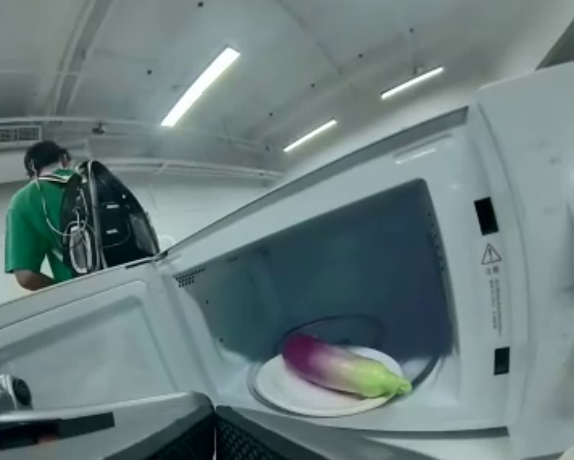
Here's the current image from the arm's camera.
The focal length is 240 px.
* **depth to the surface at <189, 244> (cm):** 25
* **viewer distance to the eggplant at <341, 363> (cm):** 19
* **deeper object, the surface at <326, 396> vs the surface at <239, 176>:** surface at <239, 176>
